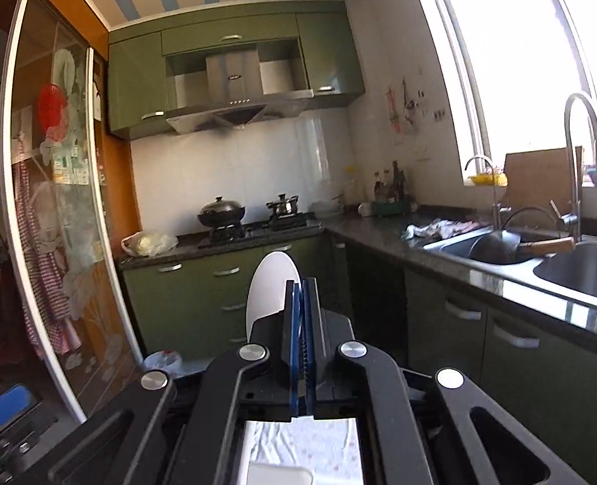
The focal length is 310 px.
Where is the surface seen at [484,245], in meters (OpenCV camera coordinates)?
(0.567, 0.021, 0.830)

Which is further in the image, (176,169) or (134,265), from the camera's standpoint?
(176,169)

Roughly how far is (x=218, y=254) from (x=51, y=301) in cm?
98.5

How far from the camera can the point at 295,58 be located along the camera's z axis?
194.8 centimetres

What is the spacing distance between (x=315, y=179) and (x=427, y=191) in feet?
3.113

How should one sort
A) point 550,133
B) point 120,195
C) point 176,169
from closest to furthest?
point 550,133
point 120,195
point 176,169

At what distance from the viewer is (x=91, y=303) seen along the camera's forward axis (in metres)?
1.272

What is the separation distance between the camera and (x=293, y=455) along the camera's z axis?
14.40 inches

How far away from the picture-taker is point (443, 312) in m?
0.775

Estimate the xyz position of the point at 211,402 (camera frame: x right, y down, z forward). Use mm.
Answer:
(-20, 38, 64)

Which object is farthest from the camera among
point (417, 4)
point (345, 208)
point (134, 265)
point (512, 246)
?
point (345, 208)

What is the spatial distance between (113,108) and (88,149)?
0.423m

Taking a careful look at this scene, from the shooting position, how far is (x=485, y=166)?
4.222ft

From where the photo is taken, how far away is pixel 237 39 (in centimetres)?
170.9

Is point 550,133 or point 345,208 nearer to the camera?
point 550,133

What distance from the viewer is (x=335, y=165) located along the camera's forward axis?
2.376 metres

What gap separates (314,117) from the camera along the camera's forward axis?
7.512 feet

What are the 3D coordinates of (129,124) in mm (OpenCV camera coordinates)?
(-1098, -743, 1690)

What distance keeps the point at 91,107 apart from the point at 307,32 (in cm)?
151.1

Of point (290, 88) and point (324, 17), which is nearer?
point (324, 17)

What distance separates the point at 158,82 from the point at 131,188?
81.0cm

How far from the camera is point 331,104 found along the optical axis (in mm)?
2154

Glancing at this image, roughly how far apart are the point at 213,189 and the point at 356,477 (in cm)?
214.6
